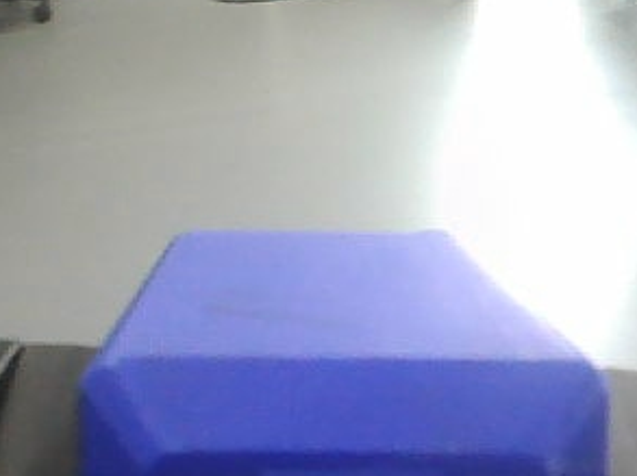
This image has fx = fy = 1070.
Input: How far is pixel (59, 74) from where the picture was taken? Use feet.
Output: 10.4 ft
Input: camera to pixel (464, 96) longer than camera to pixel (235, 218)?
Output: yep
Input: Am I right that pixel (307, 196) is closer to the camera than pixel (72, 316), or not?
Output: nope
